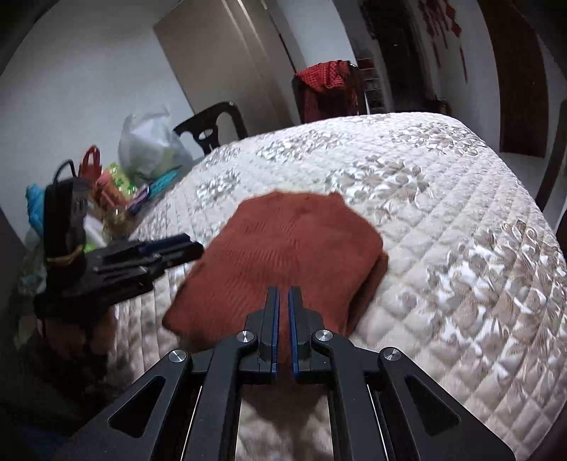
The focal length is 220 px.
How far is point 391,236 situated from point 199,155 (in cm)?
105.9

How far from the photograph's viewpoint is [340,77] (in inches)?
31.13

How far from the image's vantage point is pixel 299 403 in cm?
12.6

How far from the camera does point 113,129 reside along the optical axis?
74.9cm

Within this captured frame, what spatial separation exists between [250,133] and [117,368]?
131.8cm

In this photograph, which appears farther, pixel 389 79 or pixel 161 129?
pixel 389 79

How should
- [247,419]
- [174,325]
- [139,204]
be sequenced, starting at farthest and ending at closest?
[139,204], [174,325], [247,419]

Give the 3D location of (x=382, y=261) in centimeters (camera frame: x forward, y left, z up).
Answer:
(17.6, -8.8, -2.1)

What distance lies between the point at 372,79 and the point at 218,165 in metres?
2.974

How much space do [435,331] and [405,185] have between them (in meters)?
0.199

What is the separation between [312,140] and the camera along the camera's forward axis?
0.485 meters

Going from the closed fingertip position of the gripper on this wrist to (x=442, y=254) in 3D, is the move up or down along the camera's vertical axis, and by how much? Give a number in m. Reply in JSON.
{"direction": "up", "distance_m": 0.021}

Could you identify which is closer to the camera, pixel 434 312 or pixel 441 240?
pixel 434 312

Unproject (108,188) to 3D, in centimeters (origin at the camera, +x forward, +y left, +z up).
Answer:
(67.7, 71.6, 20.6)

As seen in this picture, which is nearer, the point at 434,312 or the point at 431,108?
the point at 434,312

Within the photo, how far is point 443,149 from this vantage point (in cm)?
28.4

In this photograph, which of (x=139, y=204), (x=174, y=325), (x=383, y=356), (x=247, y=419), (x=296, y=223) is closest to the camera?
(x=383, y=356)

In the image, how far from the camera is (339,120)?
55.9 cm

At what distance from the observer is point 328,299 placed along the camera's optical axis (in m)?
0.143

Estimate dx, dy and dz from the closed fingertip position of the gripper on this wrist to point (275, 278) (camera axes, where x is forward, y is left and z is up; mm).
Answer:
(40, 6, 5)

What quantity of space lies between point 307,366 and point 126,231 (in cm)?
69.3

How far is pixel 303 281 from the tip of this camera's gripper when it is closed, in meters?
0.034

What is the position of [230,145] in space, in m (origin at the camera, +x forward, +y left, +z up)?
(0.749, 0.190, 0.347)

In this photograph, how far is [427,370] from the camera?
0.349 feet

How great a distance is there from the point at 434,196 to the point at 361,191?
0.101m

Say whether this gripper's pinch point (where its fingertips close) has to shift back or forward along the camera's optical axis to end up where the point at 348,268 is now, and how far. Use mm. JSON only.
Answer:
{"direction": "forward", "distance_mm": 30}

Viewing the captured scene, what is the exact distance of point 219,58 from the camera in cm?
89.3
